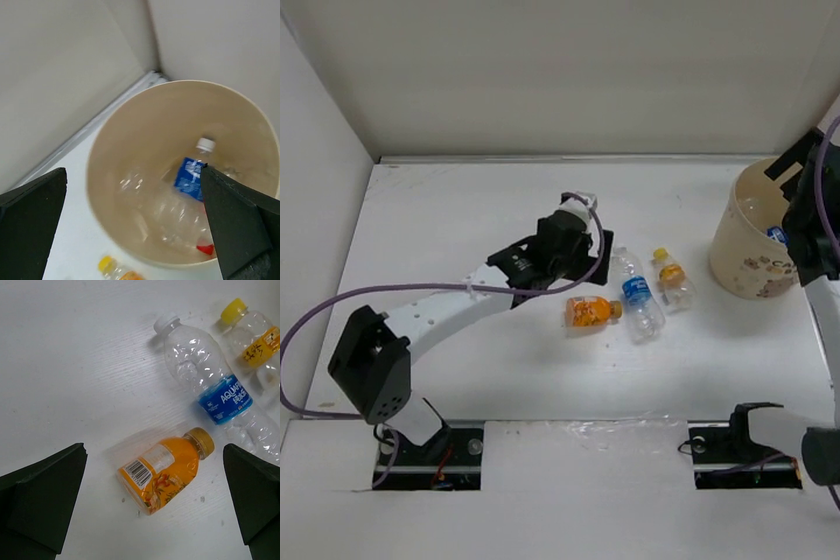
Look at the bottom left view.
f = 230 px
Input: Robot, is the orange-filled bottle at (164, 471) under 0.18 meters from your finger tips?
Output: Yes
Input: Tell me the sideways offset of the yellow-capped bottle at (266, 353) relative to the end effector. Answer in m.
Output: 0.137 meters to the right
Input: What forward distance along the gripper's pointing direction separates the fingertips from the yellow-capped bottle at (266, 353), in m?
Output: 0.167 meters
